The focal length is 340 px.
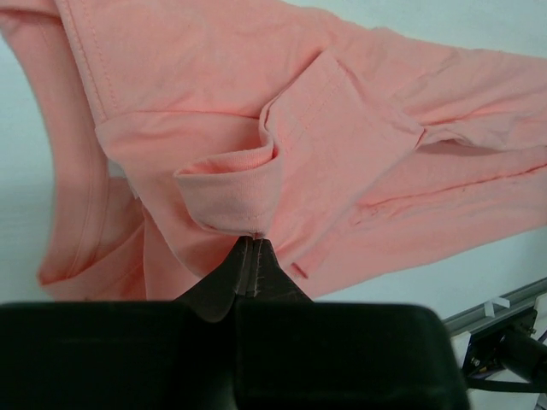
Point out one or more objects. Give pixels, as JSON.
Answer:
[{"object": "pink cloth", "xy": [342, 145]}]

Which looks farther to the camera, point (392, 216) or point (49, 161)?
point (392, 216)

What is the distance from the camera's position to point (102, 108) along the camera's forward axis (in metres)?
0.19

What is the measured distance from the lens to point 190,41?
7.96 inches

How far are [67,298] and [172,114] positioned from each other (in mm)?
135

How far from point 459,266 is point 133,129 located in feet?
1.37

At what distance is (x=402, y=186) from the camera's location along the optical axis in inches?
13.02

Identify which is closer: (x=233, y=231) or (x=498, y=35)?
(x=233, y=231)

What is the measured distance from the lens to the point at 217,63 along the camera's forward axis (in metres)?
0.21

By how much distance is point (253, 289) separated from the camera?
8.9 centimetres

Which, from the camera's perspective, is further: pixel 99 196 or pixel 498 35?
pixel 498 35

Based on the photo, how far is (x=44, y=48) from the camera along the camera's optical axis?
0.571 ft

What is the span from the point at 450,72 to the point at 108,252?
326 mm

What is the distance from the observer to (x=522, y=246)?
499 mm

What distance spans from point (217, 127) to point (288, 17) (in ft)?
0.30

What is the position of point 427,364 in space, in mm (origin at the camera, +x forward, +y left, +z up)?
(31, -14, -14)

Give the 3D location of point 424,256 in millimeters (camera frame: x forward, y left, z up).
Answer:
(371, -170, -55)

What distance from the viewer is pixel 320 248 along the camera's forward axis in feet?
0.98
